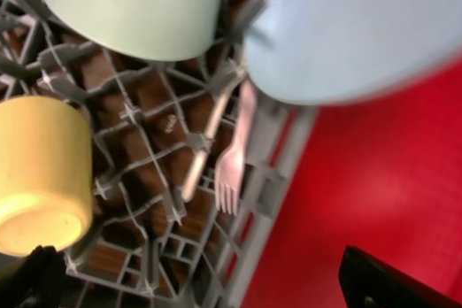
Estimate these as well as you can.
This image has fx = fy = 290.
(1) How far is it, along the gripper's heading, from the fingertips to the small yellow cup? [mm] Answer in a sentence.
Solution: The forward offset of the small yellow cup from the gripper's fingertips along the tool axis is 60 millimeters.
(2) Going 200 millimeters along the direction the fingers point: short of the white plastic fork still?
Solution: no
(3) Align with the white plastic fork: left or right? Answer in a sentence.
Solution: Aligning the TCP with the white plastic fork requires a shift to the right.
